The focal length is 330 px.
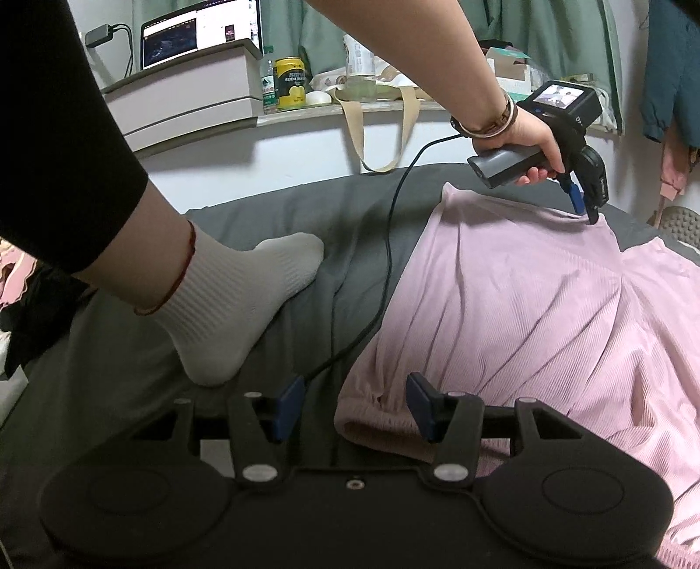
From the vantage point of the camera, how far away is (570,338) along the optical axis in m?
0.204

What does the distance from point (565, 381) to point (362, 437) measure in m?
0.133

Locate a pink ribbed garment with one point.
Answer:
(525, 307)

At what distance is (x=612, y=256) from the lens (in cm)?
30.0

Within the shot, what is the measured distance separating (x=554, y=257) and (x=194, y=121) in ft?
1.944

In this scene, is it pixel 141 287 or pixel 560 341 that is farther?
pixel 560 341

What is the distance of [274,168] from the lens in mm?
617

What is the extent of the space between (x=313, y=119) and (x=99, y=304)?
1.687ft

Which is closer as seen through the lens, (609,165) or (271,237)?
(271,237)

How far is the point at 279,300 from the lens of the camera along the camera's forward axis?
0.274m

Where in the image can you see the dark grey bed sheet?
(358, 206)

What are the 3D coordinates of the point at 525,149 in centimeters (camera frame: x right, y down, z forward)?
(15.6, -14.3, 24.9)

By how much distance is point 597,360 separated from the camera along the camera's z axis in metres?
0.186

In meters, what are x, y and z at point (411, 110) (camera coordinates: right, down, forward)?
(0.119, -0.420, 0.616)

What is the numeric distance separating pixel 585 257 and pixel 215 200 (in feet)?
2.135

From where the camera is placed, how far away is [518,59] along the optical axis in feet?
2.240

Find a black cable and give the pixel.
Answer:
[389, 263]

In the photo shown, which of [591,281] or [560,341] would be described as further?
[591,281]

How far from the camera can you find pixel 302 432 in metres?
0.190

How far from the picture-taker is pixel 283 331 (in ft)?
0.870
